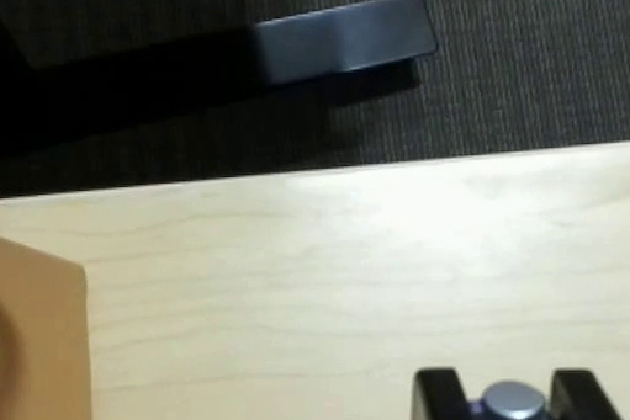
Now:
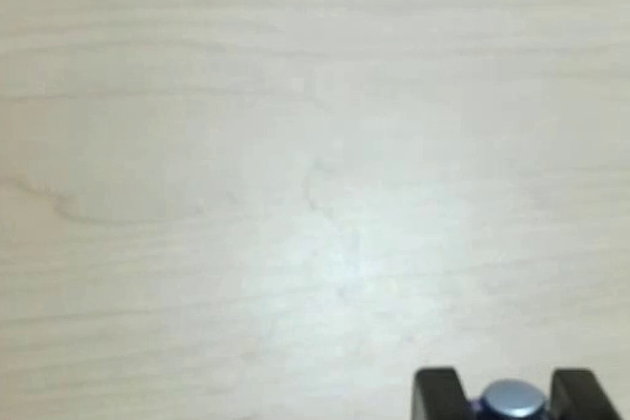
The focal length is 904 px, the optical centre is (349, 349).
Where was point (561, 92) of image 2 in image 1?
[590, 366]
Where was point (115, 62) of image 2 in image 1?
[203, 349]
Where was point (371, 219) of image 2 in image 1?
out of view
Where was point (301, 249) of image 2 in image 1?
out of view
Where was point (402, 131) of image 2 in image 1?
hidden
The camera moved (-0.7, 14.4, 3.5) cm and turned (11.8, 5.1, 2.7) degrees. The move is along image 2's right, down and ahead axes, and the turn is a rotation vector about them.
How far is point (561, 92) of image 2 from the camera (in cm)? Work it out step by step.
Match in image 1: (590, 366)
Lens distortion: small
With the camera's turn undone = (590, 366) rotated by (-11.8, -5.1, -2.7) degrees = (515, 544)
Parallax in y = 544 - 92 = 452 px
Pixels from centre = 544 - 349 = 195 px
Depth = (focal length × move down - pixels from centre × move ahead) / parallax = (904 × 14.4 - 195 × 3.5) / 452 = (13017.6 - 682.5) / 452 = 12335.1 / 452 = 27.3 cm
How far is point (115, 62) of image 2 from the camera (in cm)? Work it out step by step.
Match in image 1: (203, 349)
Lens distortion: small
With the camera's turn undone = (203, 349) rotated by (-11.8, -5.1, -2.7) degrees = (119, 549)
Parallax in y = 549 - 62 = 487 px
Pixels from centre = 549 - 349 = 200 px
Depth = (focal length × move down - pixels from centre × move ahead) / parallax = (904 × 14.4 - 200 × 3.5) / 487 = (13017.6 - 700) / 487 = 12317.6 / 487 = 25.3 cm
